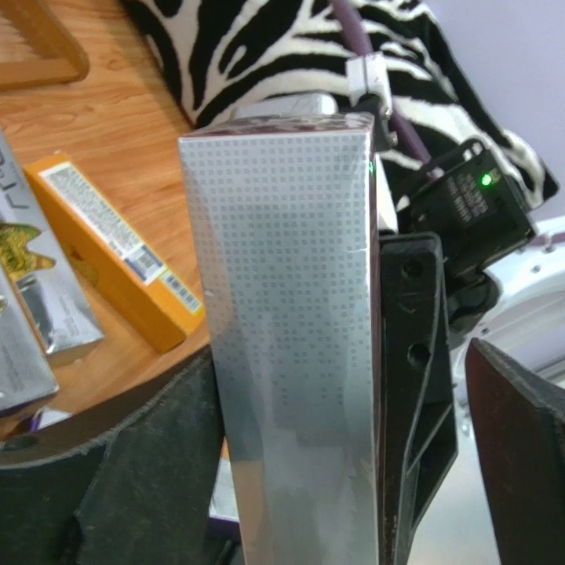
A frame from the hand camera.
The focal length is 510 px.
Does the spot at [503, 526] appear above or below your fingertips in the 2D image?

below

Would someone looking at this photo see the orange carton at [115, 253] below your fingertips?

no

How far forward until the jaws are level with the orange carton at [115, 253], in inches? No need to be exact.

8 inches

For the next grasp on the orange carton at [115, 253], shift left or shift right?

left

